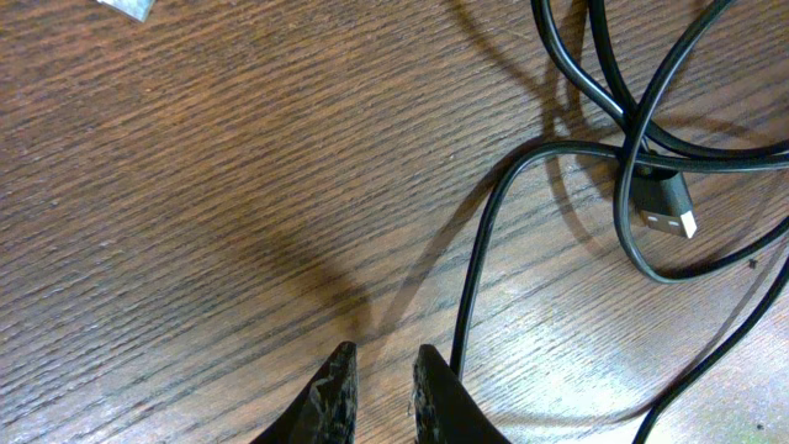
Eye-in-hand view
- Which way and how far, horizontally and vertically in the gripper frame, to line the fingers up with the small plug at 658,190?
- right: 7.7cm, up: 3.0cm
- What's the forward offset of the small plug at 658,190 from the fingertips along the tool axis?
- 3.6cm
